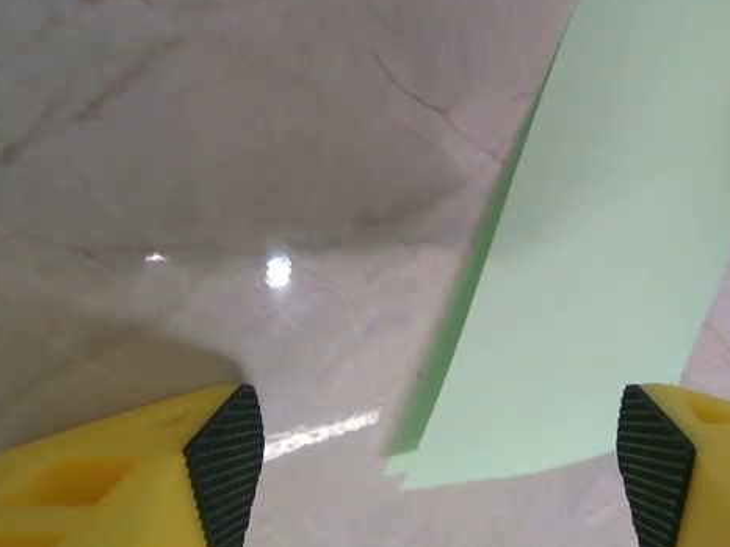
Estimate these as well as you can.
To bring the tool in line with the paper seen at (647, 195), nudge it right.
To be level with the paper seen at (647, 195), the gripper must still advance 5.6 centimeters.
